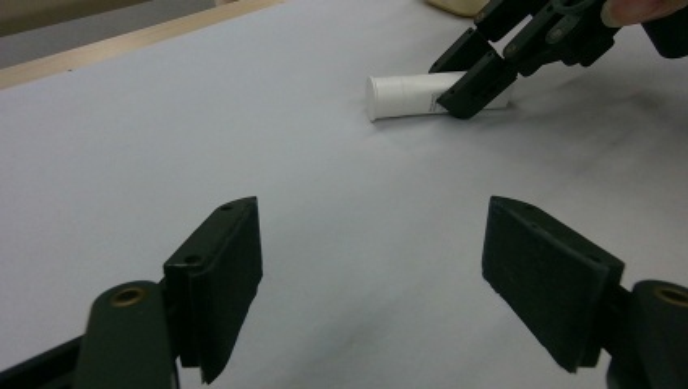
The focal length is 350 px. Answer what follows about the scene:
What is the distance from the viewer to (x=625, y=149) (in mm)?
202

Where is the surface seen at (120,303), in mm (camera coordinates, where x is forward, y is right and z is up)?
(62, -40, -19)

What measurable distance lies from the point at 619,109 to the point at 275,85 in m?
0.234

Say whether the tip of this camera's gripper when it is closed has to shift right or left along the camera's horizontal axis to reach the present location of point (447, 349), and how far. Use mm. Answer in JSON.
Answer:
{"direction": "right", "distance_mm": 29}

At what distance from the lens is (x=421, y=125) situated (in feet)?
0.730

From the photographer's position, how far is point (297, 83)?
0.851 ft

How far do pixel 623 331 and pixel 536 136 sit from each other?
0.571 ft

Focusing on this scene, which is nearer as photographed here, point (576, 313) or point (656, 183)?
point (576, 313)

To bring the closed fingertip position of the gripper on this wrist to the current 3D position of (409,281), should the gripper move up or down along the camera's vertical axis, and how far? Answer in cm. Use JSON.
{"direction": "down", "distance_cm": 3.0}

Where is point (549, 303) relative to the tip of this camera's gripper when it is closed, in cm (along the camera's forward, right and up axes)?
(-3.7, 3.5, -1.6)

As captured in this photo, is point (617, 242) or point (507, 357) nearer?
point (507, 357)

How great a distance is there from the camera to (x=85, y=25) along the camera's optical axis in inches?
55.03

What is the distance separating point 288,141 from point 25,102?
20.4 centimetres

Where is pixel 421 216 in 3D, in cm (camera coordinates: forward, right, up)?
(17.5, 3.8, -1.1)

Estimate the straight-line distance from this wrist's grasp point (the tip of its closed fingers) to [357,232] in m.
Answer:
0.057

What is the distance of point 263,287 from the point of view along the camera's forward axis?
0.152 meters

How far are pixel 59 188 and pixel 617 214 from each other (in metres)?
0.295

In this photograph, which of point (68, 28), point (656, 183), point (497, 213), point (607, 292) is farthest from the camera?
point (68, 28)

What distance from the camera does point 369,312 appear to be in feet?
0.470

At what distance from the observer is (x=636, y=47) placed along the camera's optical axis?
281mm

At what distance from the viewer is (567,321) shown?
72 mm

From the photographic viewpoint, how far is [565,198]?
18.0 centimetres

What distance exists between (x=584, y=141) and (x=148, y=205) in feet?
0.822

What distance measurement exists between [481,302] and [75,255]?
18.6cm

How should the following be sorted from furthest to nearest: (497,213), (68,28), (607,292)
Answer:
(68,28)
(497,213)
(607,292)

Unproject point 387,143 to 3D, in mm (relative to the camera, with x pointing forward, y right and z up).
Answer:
(212, 26, 31)

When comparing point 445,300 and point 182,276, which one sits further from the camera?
point 445,300
